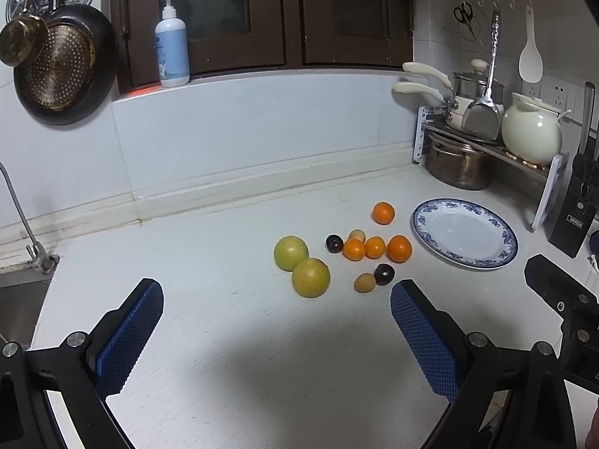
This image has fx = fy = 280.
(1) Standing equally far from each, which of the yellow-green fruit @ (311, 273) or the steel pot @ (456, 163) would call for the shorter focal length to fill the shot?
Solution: The steel pot
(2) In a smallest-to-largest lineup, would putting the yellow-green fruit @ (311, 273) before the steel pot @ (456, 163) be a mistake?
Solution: No
